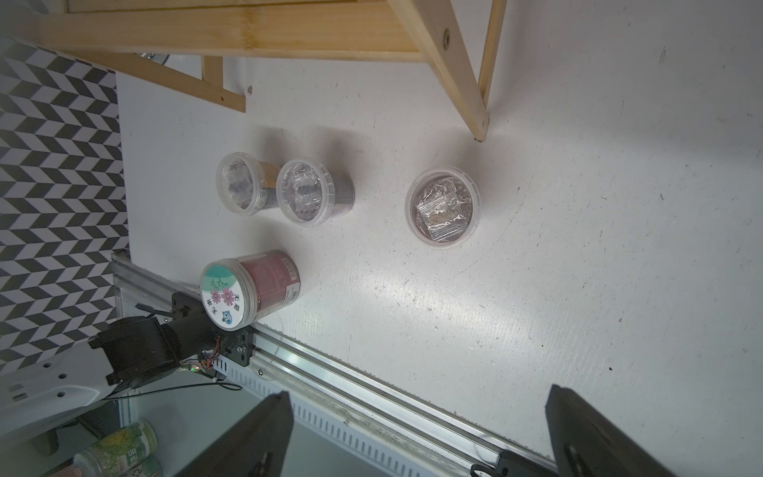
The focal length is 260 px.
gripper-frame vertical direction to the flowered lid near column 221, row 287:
down
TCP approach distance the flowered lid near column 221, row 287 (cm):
20.1
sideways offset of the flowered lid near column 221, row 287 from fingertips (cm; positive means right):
-22.0
